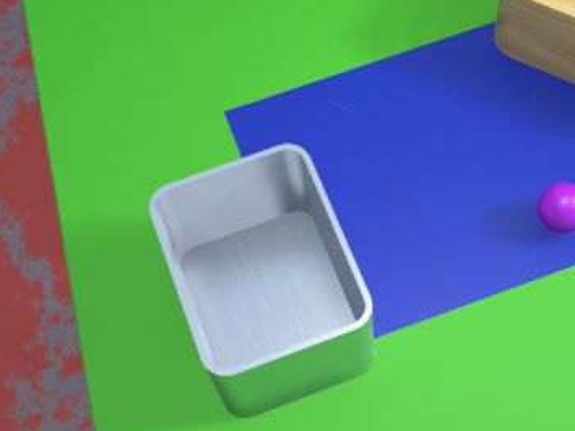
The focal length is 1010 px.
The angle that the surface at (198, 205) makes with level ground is 90 degrees.
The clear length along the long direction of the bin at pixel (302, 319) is 14.5 cm.
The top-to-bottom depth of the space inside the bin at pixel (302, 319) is 9.5 cm.
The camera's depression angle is 62 degrees.
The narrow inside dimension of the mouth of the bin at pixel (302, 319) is 11.2 cm.
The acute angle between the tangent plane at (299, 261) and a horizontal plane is 0 degrees.
